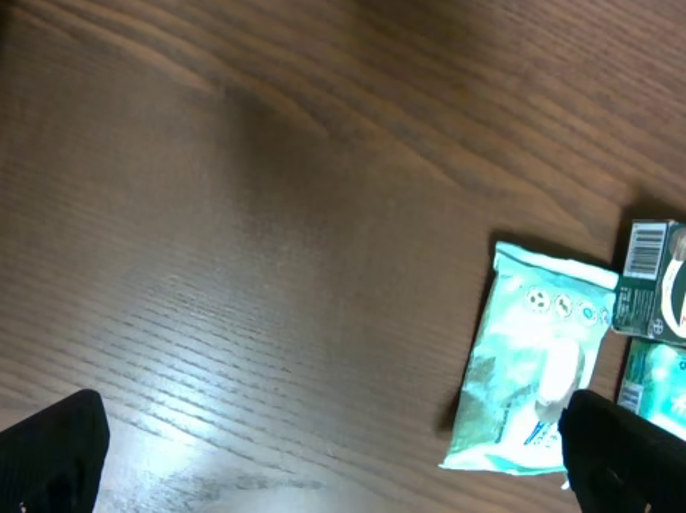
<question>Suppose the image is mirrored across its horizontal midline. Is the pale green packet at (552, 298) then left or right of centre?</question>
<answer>right</answer>
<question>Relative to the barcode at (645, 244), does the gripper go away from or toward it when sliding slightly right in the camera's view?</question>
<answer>toward</answer>
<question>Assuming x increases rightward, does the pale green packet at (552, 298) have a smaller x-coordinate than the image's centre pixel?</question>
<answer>no</answer>
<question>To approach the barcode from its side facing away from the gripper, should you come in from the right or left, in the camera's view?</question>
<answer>right</answer>
